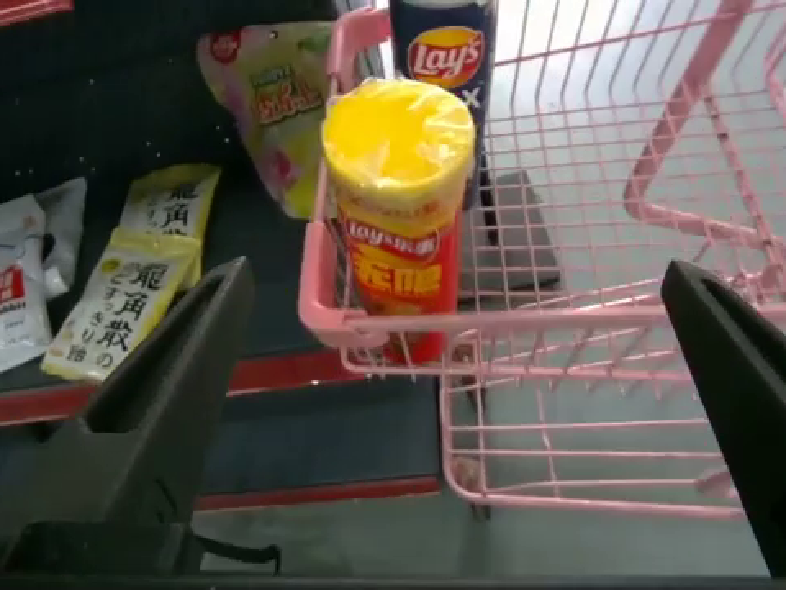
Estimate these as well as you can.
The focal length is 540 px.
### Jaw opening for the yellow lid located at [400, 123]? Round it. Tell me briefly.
Somewhere near 0.07 m.

